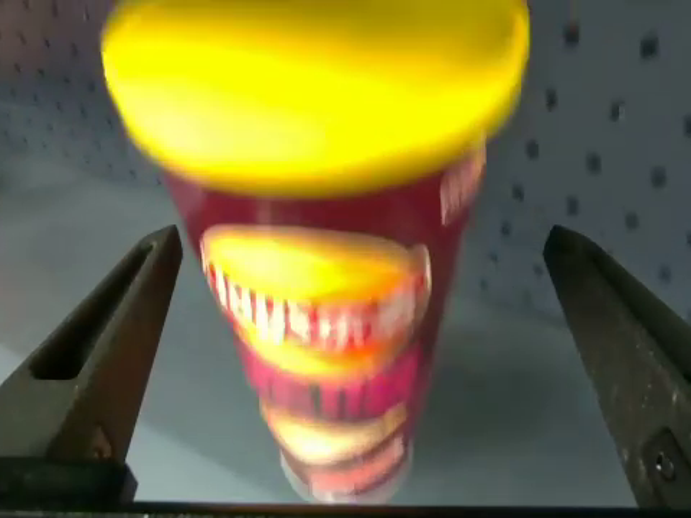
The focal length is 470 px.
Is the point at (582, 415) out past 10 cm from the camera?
Yes.

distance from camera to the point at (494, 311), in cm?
It's 29.0 cm away.

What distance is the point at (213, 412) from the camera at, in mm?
Approximately 253 mm.

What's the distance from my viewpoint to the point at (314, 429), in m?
I'd estimate 0.137 m.

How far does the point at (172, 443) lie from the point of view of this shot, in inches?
Roughly 9.5 in from the viewpoint.

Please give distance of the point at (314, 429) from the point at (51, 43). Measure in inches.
~12.9 in

